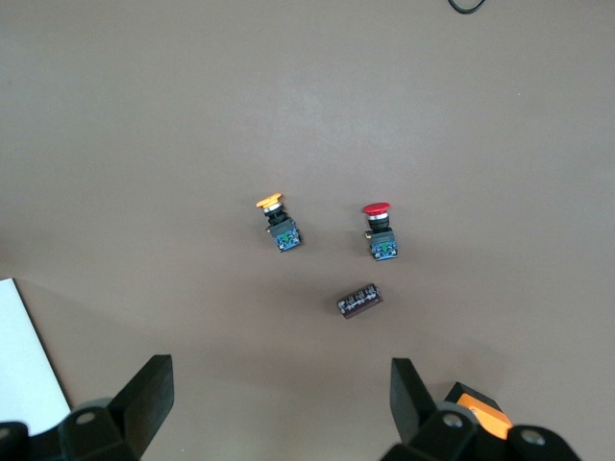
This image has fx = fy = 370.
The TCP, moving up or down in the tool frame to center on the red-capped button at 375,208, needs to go 5.0 centimetres up.
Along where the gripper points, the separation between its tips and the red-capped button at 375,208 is 36.6 centimetres.
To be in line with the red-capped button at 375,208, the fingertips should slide 10.6 centimetres to the right.
